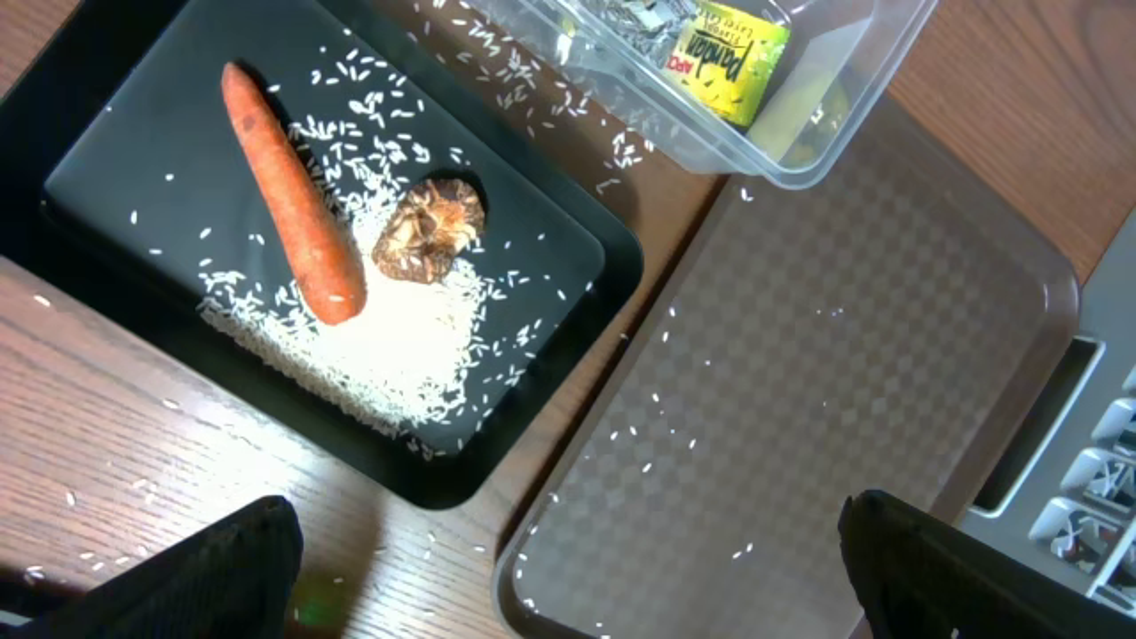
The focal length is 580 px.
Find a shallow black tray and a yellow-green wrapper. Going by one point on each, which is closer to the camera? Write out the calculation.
Shallow black tray: at (93, 153), depth ≈ 27.9 cm
Yellow-green wrapper: at (732, 45), depth ≈ 32.4 cm
Depths: 27.9 < 32.4
Answer: shallow black tray
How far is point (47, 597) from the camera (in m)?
0.31
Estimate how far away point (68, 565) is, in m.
0.31
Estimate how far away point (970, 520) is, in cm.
42.1
